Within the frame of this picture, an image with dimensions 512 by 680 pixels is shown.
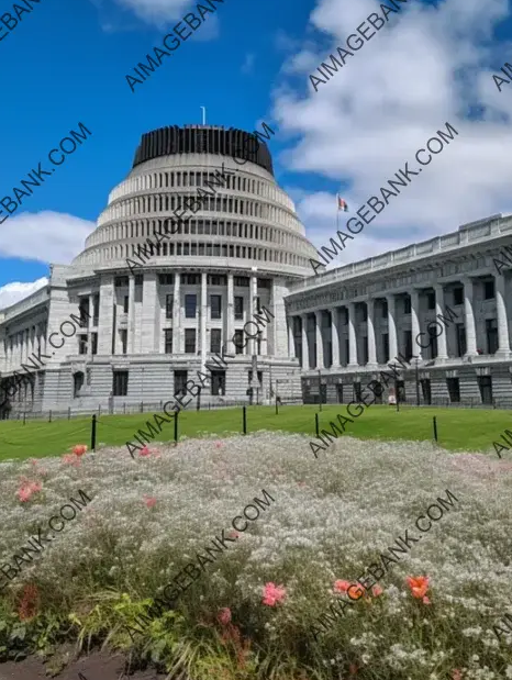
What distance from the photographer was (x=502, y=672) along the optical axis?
6.37m

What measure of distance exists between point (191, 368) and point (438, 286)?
113 feet

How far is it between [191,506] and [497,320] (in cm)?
5189

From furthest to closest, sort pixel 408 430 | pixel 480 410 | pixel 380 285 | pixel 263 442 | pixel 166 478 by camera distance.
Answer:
pixel 380 285 > pixel 480 410 > pixel 408 430 > pixel 263 442 > pixel 166 478

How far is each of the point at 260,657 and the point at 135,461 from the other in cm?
760

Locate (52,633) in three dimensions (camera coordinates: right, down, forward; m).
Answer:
(-3.04, 4.38, 9.00)

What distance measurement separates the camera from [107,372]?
260ft

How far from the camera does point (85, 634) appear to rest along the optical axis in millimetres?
8790

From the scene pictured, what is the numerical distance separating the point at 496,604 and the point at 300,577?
236 cm

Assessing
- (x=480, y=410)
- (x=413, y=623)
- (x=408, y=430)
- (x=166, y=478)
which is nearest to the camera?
(x=413, y=623)

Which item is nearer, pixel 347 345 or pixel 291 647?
pixel 291 647

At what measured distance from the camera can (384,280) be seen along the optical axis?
69.2 metres

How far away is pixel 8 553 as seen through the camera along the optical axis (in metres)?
10.3

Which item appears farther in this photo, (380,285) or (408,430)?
(380,285)

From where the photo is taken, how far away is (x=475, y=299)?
193 feet

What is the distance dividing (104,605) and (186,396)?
68.8 meters

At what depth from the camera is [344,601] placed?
7.19 metres

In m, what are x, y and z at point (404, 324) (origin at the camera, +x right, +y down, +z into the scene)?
(16.92, -1.74, 67.51)

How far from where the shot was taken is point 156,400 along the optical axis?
7706 centimetres

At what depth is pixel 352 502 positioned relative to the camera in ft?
37.2

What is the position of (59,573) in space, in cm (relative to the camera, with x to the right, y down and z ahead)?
(-313, 374, 961)

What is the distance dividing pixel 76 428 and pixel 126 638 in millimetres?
31266

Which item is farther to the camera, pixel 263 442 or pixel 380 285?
pixel 380 285
